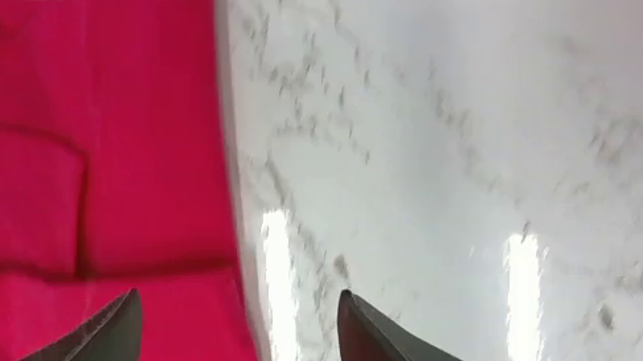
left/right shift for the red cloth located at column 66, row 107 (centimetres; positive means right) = -10.8
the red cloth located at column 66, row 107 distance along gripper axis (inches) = 7.4
